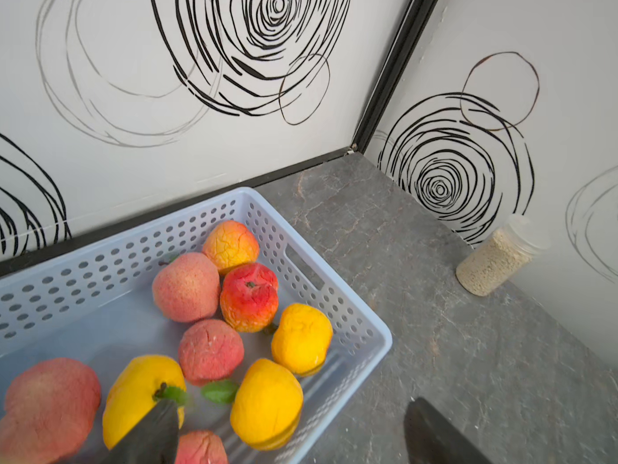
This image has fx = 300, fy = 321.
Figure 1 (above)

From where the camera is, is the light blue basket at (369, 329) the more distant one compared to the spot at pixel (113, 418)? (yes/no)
Yes.

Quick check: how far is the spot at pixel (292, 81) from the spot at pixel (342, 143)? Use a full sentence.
The Euclidean distance from the spot at pixel (292, 81) to the spot at pixel (342, 143) measures 9.8 inches.

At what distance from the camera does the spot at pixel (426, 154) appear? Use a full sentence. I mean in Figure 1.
The spot at pixel (426, 154) has a depth from the camera of 26.4 inches.

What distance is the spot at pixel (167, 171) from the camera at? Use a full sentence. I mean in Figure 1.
The image puts the spot at pixel (167, 171) at a depth of 17.2 inches.

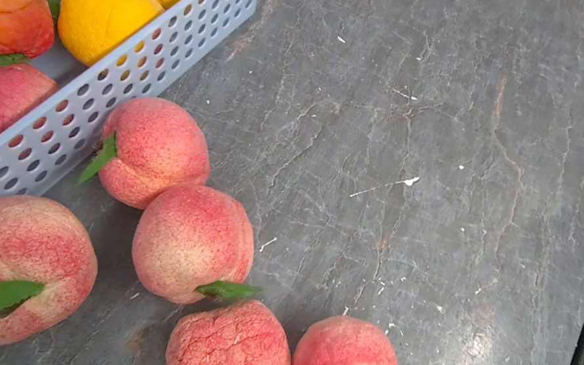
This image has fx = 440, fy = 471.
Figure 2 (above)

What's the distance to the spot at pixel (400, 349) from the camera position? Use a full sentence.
The spot at pixel (400, 349) sits 12.6 inches from the camera.

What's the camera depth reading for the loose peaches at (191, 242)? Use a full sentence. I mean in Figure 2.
The estimated depth of the loose peaches at (191, 242) from the camera is 10.3 inches.

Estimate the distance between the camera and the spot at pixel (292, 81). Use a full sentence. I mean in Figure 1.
The z-distance from the camera to the spot at pixel (292, 81) is 20.2 inches.

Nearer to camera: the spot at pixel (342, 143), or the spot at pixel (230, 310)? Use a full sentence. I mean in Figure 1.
Comparing the spot at pixel (342, 143) with the spot at pixel (230, 310), the nearer to the camera is the spot at pixel (230, 310).

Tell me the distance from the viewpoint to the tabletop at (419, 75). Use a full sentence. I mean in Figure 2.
The depth of the tabletop at (419, 75) is 16.7 inches.

